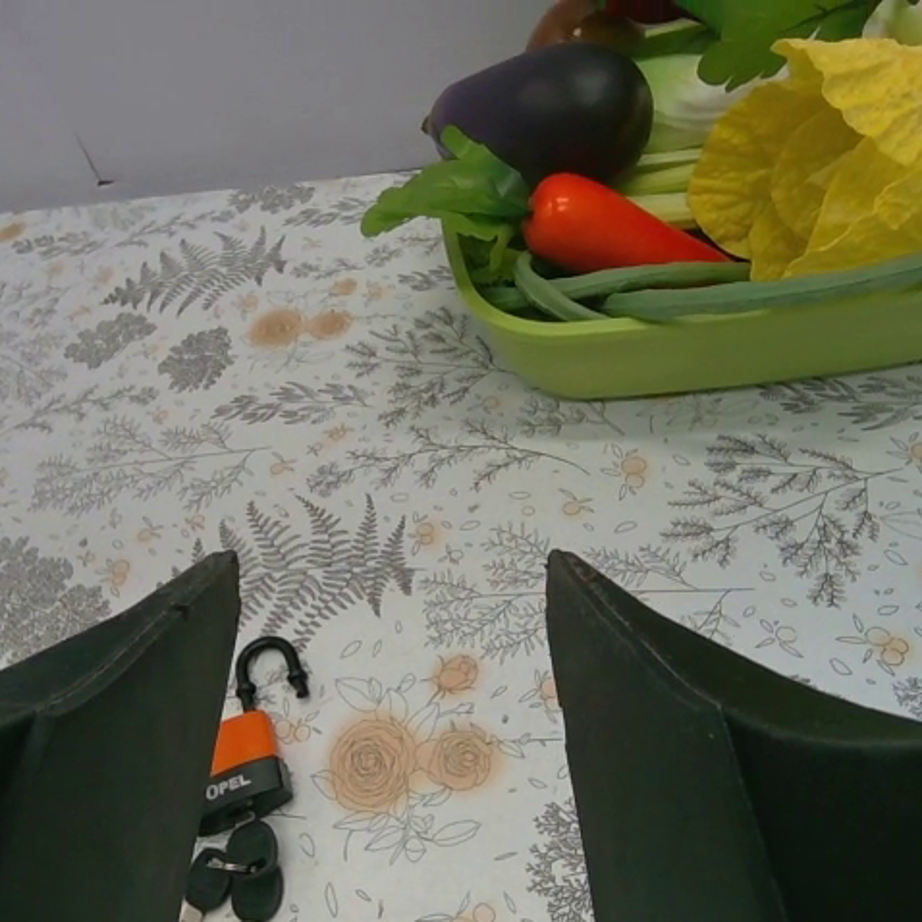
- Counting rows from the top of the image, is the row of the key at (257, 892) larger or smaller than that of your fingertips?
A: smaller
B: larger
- B
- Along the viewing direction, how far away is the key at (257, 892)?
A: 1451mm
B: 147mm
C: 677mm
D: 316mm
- D
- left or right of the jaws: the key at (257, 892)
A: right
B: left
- B
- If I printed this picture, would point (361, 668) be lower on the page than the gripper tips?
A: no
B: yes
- B
